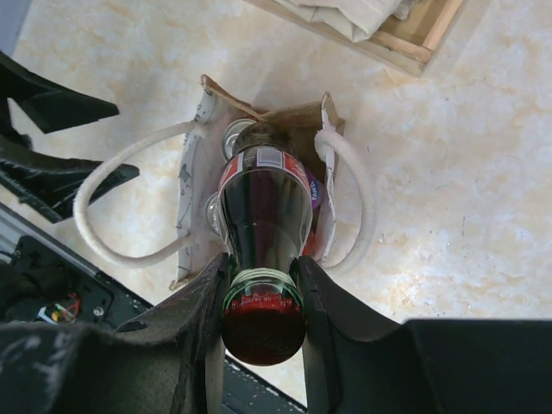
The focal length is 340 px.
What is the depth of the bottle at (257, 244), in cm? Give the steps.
True size: about 3.7 cm
Endpoints: (224, 244), (304, 244)
Size in the image = 304 - 224 = 80 px
Distance = focal length * true size / size in the image = 340 * 3.7 / 80 = 15.7 cm
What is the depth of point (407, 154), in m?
0.43
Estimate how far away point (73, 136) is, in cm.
53.6
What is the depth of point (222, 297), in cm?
9.2
